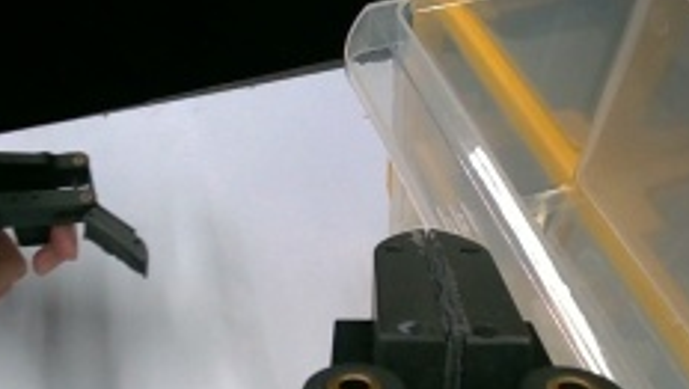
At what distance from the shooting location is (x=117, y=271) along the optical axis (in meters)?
0.455

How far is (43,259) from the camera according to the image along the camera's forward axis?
34.4 cm

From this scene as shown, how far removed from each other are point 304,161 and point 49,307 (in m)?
0.212

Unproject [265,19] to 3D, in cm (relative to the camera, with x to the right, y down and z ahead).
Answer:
(-11.2, -25.1, 94.8)

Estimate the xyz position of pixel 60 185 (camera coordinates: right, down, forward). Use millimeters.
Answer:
(-145, -4, 335)

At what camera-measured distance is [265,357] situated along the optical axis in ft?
1.348

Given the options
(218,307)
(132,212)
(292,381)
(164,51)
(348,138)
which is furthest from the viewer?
(164,51)

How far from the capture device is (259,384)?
399 millimetres

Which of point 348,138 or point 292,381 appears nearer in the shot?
point 292,381

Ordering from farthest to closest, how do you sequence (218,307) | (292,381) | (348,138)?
(348,138), (218,307), (292,381)

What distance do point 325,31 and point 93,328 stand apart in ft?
2.205

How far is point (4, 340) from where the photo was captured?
0.420 m

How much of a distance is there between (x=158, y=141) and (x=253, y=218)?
115 mm

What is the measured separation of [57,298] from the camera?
0.440 m

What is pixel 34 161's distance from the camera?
33.0 centimetres

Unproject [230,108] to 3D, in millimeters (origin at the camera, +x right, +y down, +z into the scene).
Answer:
(-96, -72, 555)

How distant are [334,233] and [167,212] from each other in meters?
0.126

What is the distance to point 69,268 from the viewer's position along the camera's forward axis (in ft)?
1.493

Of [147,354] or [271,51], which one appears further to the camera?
[271,51]

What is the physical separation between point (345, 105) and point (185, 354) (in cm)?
25.2

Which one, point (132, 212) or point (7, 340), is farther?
point (132, 212)

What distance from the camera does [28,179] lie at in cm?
32.8

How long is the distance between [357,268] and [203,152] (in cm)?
16.4
